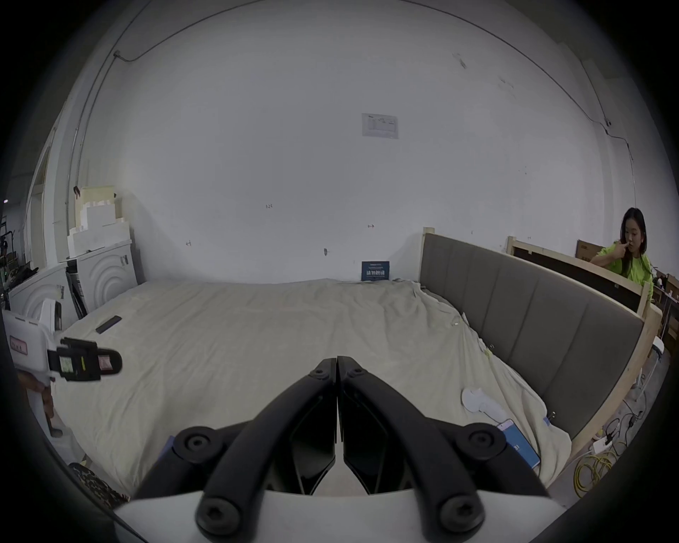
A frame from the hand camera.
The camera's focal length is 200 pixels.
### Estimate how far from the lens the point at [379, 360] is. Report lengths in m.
0.530 metres.

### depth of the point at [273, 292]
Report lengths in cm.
102.4 centimetres.

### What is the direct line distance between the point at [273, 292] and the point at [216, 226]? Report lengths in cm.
61.8 centimetres.

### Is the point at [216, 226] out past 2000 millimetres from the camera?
No.

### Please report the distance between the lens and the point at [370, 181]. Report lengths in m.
1.107 metres.

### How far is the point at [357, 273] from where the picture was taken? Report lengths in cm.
126.0 centimetres.

